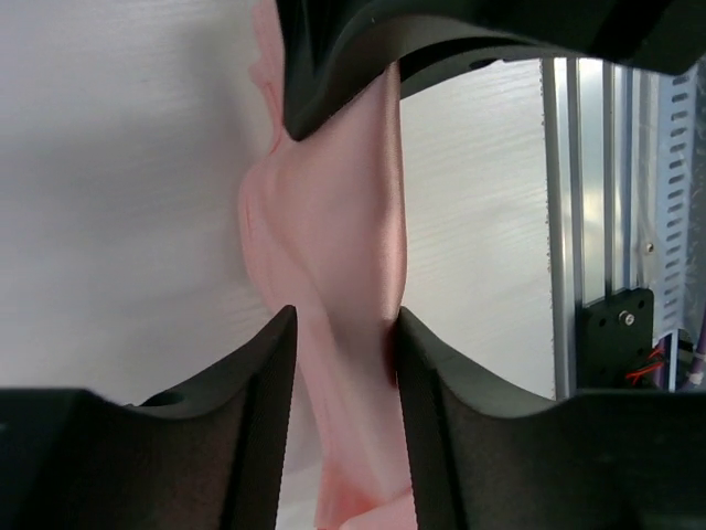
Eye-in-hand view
The cloth at pixel (331, 221) lies roughly 0.034 meters from the fingertips.
The lateral offset of the black bracket at pixel (620, 331) from the gripper fingertips is 0.204 meters to the right.
For the fingertips to be even with the black bracket at pixel (620, 331), the arm must advance 0.086 meters.
